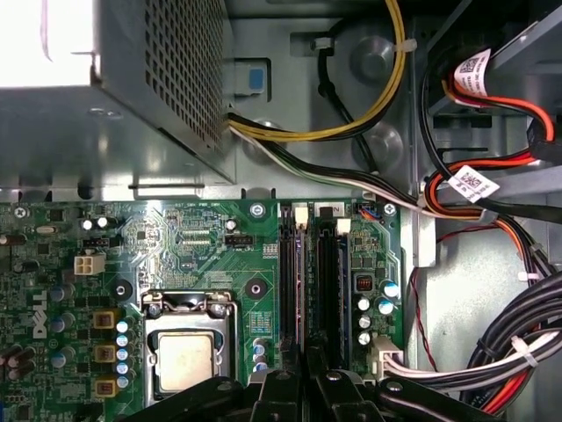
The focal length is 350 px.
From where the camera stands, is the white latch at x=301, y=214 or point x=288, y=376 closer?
point x=288, y=376
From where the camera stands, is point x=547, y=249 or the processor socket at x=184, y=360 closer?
point x=547, y=249
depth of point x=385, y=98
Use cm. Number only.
15.6
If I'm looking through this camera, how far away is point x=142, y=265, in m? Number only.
0.193
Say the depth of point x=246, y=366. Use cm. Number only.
19.0
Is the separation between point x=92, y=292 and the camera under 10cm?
Nope
